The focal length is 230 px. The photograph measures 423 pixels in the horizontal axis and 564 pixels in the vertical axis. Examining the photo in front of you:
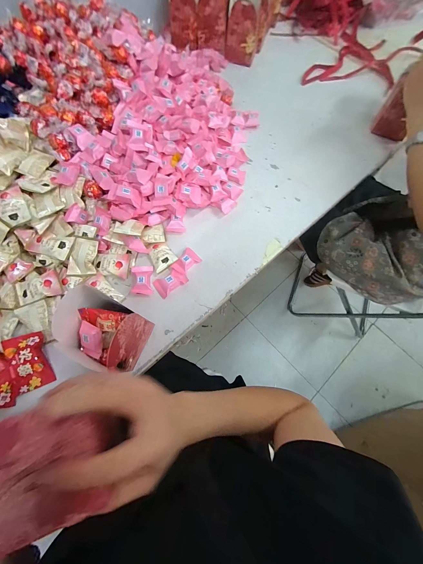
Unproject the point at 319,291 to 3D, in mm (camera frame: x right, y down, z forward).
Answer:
(555, 47, 1168)

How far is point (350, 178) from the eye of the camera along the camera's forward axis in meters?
0.50

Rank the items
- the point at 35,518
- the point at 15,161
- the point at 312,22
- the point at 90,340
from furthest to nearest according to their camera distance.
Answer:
1. the point at 312,22
2. the point at 15,161
3. the point at 90,340
4. the point at 35,518

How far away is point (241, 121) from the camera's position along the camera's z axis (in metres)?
0.54

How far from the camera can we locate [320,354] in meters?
1.08

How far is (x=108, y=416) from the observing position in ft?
0.54

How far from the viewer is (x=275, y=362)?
3.408 ft

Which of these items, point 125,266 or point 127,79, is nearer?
point 125,266

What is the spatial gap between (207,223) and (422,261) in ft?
1.86

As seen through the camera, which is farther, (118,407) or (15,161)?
(15,161)

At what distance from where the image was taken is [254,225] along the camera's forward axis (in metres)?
0.45

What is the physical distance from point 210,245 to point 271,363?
0.79 metres

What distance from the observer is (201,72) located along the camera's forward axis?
534 mm

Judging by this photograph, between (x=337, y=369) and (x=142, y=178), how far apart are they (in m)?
1.13

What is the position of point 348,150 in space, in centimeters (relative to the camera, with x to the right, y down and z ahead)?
(32.4, -31.1, 53.8)

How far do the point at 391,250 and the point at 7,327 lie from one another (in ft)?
2.84

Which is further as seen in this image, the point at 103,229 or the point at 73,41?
the point at 73,41

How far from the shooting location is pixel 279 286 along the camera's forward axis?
1152mm

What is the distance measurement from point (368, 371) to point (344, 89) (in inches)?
43.18

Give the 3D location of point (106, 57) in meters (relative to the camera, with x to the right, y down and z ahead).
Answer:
(-0.214, -0.457, 0.462)

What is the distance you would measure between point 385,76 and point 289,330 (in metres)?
0.95

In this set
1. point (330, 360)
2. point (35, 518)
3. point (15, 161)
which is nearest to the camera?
point (35, 518)

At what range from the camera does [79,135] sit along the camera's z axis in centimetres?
40.1
